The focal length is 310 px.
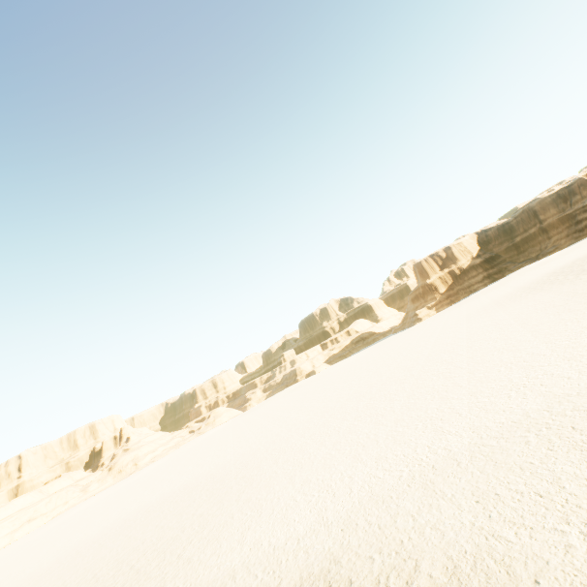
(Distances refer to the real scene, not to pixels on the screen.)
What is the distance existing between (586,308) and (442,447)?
46.1 ft

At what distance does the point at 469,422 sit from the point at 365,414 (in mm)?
9262

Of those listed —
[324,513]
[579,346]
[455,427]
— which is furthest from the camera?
[579,346]

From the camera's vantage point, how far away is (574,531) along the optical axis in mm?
5185

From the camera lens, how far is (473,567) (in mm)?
5479

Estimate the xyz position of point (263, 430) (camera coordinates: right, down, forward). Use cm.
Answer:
(-349, 1612, 3617)

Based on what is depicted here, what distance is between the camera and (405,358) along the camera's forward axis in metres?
34.1

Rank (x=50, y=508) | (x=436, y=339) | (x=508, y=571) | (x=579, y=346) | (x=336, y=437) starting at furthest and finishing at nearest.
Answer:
(x=50, y=508), (x=436, y=339), (x=336, y=437), (x=579, y=346), (x=508, y=571)

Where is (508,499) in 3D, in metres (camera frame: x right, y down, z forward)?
(4.54, 4.37, 6.61)

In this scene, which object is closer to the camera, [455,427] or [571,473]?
[571,473]

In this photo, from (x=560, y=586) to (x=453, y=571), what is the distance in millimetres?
1659

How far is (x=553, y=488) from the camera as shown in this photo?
6.28 m

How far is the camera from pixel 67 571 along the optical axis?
1948cm

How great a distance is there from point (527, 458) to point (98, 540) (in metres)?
30.5

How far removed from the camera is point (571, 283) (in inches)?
1078

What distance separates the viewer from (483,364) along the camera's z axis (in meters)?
17.0

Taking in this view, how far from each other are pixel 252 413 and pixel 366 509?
74420 mm

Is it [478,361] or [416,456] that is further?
[478,361]

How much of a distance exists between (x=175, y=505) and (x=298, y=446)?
33.5 ft

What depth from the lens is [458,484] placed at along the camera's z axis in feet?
26.0

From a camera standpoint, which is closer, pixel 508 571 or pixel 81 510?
pixel 508 571

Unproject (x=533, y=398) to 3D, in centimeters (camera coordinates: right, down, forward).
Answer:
(795, 352, 1039)

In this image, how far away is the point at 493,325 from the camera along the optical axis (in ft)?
87.0
